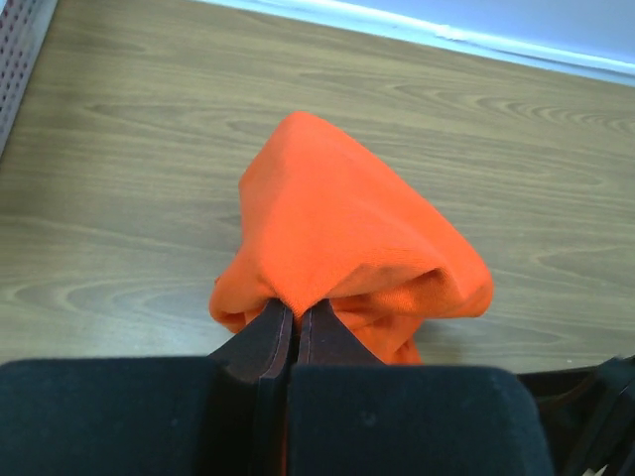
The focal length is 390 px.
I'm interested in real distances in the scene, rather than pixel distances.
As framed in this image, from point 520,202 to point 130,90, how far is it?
38.7 cm

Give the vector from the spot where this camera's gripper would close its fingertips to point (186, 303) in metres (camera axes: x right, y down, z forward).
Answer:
(-0.099, 0.029, 0.156)

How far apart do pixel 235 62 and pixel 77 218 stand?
0.20 metres

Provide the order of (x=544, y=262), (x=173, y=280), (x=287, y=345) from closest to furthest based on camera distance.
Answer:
(x=287, y=345) → (x=173, y=280) → (x=544, y=262)

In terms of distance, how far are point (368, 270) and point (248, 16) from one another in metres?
0.38

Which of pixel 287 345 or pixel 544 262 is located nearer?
pixel 287 345

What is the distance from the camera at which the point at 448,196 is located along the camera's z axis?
1.220 ft

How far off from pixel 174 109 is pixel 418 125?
0.773ft

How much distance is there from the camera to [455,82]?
41.6 cm

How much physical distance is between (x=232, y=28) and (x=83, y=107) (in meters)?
0.16

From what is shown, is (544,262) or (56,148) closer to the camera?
(56,148)

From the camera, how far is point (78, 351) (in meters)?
0.28

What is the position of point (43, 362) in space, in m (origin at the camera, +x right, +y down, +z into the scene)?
(-0.025, 0.011, 0.034)

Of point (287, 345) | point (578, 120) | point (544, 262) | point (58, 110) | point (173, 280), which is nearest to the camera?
point (287, 345)

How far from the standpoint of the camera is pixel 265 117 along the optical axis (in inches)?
14.41

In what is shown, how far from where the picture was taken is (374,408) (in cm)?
3.1

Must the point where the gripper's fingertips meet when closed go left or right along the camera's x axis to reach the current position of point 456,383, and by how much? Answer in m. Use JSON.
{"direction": "right", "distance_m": 0.018}

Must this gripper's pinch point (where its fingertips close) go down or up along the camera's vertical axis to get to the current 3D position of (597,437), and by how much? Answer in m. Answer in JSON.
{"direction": "down", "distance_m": 0.067}

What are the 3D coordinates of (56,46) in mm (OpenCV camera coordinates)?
(-243, -181, 354)

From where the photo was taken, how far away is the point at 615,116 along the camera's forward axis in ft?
1.44

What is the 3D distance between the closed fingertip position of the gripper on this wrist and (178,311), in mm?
189

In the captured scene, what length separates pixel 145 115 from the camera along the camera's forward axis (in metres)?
0.35

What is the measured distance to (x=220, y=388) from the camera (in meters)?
0.04

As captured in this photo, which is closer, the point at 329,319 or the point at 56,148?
the point at 329,319

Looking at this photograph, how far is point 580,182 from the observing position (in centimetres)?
40.3

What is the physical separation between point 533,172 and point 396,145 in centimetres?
14.8

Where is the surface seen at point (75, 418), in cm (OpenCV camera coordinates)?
(-2.0, 1.4, 3.1)
